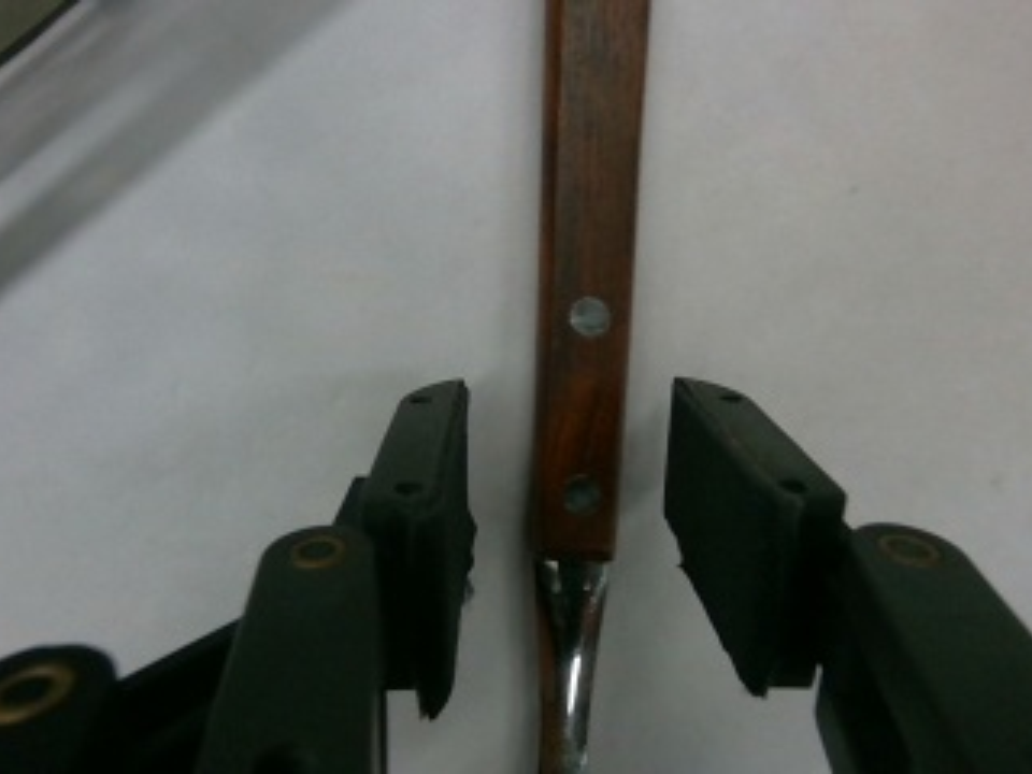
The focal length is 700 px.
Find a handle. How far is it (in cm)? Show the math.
Pixel: (588, 243)
Opposite edges: (542, 278), (629, 281)
Apparent size = √((629 − 542)² + (281 − 278)²) = 87 px
True size ≈ 1.3 cm
Depth = focal length × true size / apparent size = 700 × 1.3 / 87 = 10.5 cm
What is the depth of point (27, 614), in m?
0.109
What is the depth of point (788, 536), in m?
0.069
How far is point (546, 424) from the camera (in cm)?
10.6
